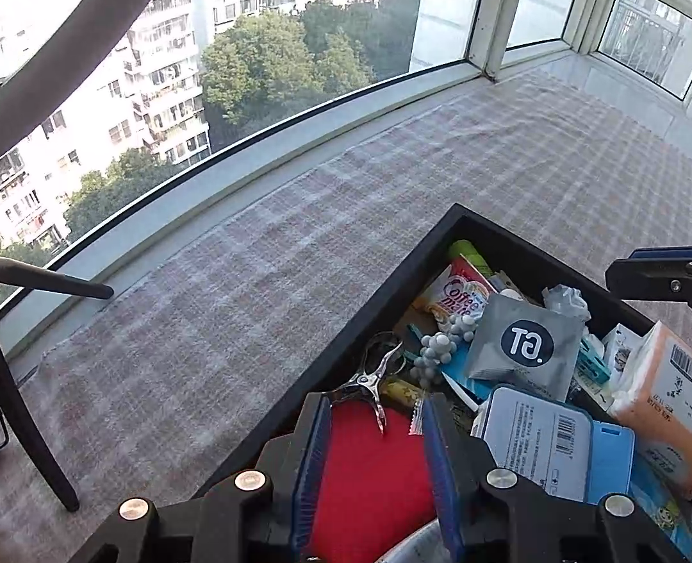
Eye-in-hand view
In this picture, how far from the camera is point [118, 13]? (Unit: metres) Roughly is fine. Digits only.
0.11
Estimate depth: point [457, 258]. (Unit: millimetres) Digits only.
315
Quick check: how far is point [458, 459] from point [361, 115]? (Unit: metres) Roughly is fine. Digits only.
0.49
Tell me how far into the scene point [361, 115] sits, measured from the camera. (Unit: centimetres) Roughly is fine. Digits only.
50
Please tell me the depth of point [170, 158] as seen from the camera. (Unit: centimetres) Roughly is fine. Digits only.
36
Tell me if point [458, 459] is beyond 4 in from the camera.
No
